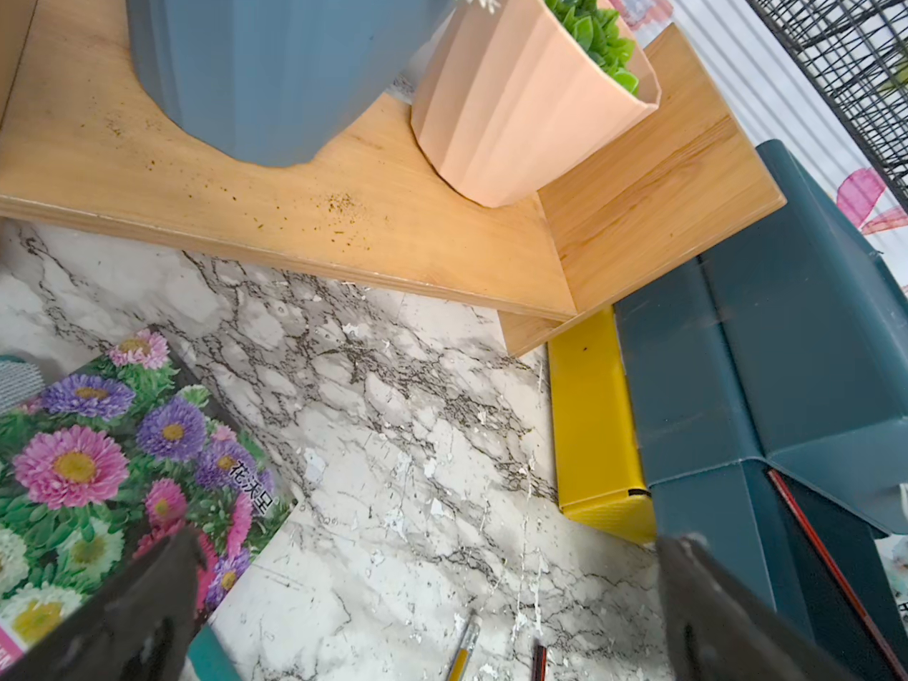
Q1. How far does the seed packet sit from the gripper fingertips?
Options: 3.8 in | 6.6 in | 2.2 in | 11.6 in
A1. 6.6 in

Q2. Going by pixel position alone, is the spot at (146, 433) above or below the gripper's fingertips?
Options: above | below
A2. above

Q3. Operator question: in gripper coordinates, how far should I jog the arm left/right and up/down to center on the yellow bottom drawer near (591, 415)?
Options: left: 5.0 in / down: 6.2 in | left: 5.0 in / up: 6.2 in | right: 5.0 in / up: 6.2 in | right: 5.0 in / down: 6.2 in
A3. right: 5.0 in / down: 6.2 in

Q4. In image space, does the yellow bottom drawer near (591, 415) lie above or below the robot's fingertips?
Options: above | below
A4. above

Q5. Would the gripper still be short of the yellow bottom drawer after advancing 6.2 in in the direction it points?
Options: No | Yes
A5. Yes

